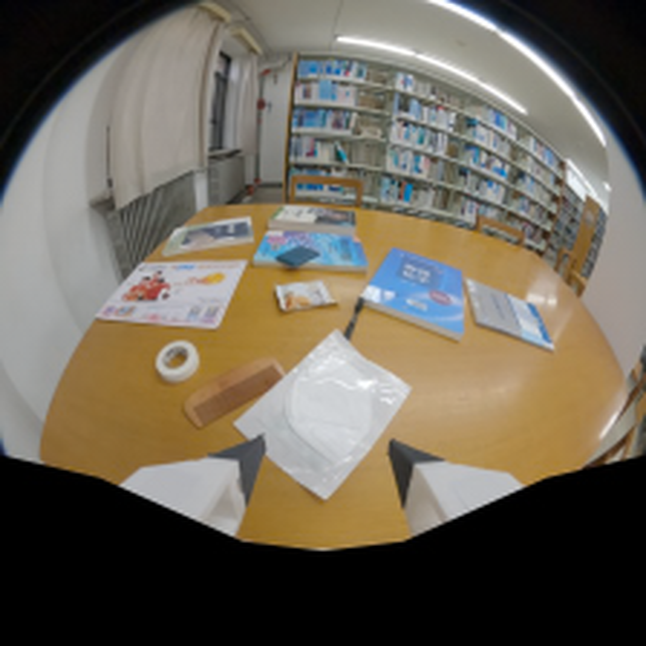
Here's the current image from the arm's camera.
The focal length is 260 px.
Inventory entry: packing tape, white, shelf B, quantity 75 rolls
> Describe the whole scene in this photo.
A wooden table in a library-like room holds several books, a comb, a roll of white tape, a small snack-like packet and a clear package with something white inside. Two gripper jaws reach in from the bottom edge. Tall bookshelves full of books stand in the background, with a curtained window on the left.
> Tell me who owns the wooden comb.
The photo can't show that.
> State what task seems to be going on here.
A gripper seems to be about to pick up or move the clear package with the white item inside.
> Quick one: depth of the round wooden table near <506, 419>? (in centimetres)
28.5
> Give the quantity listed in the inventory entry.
The entry lists a quantity of 75 rolls.
